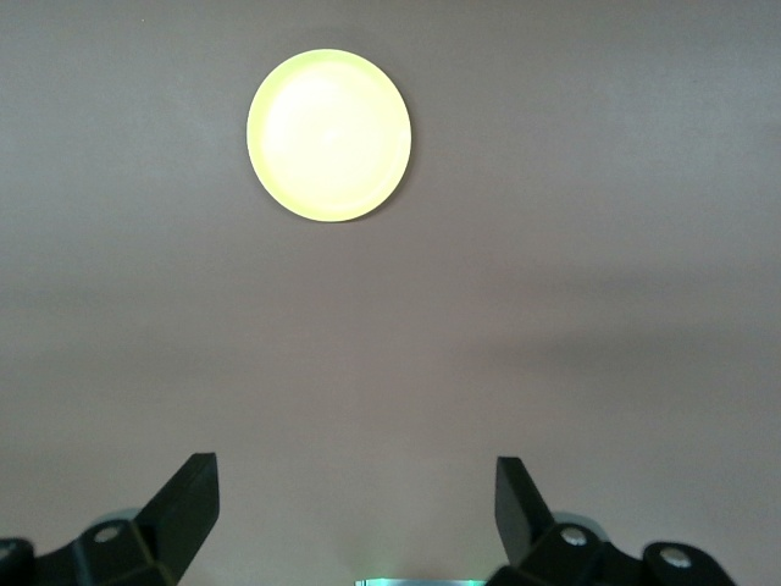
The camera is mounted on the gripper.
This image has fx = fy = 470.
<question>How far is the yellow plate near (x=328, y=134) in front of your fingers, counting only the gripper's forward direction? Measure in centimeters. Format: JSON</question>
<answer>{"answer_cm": 39.9}</answer>
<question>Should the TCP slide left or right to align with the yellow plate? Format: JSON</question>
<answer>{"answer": "left"}</answer>
